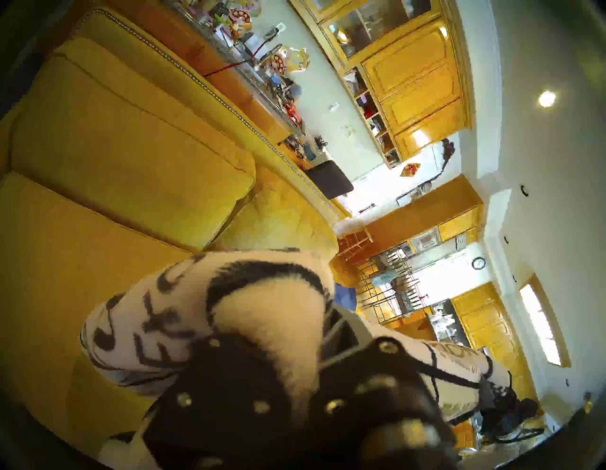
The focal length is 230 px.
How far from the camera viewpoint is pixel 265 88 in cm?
152.1

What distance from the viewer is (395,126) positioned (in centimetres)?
220.2

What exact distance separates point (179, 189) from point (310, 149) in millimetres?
1830

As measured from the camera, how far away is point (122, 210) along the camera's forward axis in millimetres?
514

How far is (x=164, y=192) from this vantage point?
22.00 inches

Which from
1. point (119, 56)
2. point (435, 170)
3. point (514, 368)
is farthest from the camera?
point (514, 368)

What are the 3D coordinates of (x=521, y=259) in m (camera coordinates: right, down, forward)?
(3.560, 0.386, 3.162)

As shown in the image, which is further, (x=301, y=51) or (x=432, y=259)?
(x=432, y=259)

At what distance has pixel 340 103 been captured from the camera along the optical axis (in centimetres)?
221.2

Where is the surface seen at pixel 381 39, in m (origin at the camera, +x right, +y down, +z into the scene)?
(0.595, -1.482, 1.492)

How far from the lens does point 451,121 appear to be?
2.221m

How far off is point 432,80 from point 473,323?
5.115 m

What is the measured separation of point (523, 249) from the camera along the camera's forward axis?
2.952 metres

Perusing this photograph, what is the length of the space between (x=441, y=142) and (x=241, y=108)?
2.679 meters

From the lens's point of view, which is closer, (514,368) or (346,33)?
(346,33)

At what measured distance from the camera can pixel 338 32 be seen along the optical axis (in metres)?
1.465

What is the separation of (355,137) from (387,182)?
107.8cm
